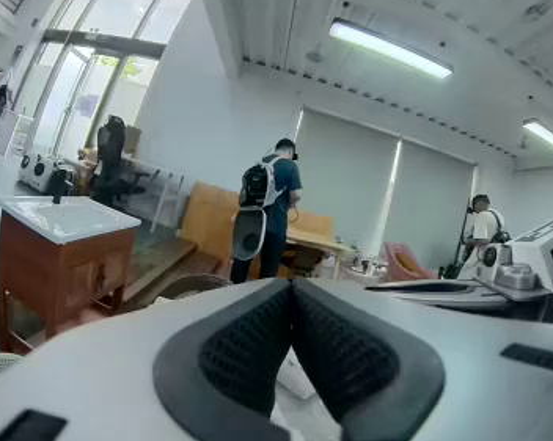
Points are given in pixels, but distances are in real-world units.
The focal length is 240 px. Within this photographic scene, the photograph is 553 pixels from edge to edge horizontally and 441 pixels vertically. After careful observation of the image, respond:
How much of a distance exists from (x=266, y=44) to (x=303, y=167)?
187.2 cm

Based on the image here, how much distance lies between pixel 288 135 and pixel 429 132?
99.48 inches

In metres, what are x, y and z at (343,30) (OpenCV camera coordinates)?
(0.564, -1.577, 1.538)

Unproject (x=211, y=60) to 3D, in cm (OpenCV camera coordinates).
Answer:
(-110.4, -252.9, 320.3)

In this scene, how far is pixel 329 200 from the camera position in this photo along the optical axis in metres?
3.59

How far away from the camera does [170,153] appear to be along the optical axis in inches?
130.42

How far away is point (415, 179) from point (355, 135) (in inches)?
51.68

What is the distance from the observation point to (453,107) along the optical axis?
279.8 centimetres

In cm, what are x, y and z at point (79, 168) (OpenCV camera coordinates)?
(-255.7, -53.4, 256.4)

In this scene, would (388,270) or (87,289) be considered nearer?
(87,289)

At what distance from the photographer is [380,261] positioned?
133.67 inches

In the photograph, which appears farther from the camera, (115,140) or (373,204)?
(373,204)

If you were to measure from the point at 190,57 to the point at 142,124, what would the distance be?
4.507 ft

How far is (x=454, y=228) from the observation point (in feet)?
12.38

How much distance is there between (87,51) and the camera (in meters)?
3.38

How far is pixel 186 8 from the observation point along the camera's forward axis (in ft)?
10.13

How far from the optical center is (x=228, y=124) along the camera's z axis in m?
3.32

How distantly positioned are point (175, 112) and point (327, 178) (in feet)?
8.50

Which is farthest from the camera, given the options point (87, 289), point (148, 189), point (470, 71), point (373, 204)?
point (373, 204)

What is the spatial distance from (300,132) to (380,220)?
1.91 m

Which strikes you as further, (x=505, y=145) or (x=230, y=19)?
(x=505, y=145)

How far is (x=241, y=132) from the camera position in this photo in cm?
334.2

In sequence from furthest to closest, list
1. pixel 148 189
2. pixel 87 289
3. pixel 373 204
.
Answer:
pixel 373 204 → pixel 148 189 → pixel 87 289
